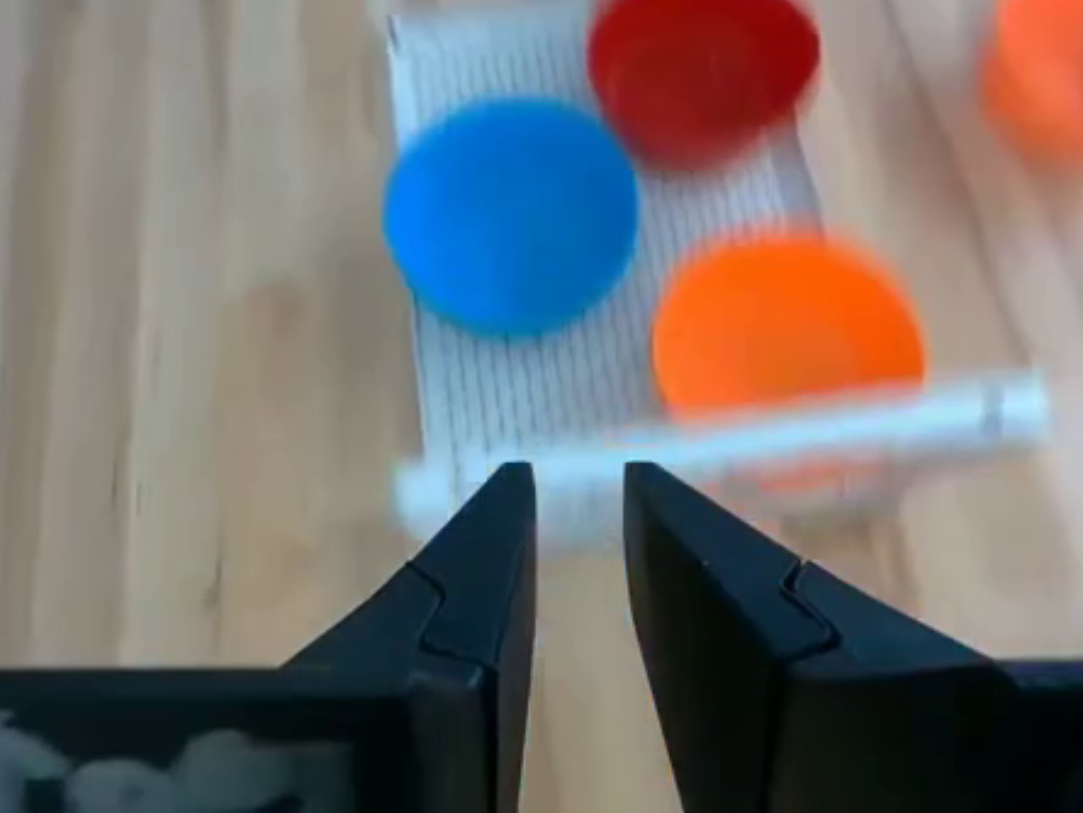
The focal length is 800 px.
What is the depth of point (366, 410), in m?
0.397
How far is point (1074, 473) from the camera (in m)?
0.375
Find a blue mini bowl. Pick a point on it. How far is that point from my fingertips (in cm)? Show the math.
Where the fingertips would meet: pixel (598, 507), depth ≈ 10.9 cm
Blue mini bowl: pixel (512, 193), depth ≈ 42.1 cm
Forward = object depth - fingertip depth = 42.1 - 10.9 = 31.2 cm
Right of the fingertips ≈ -1.5 cm
Down from the fingertips ≈ -11.3 cm
Total distance = √(forward² + right² + down²) = √(31.2² + (-1.5)² + (-11.3)²) = 33.2 cm
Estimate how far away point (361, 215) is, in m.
0.435
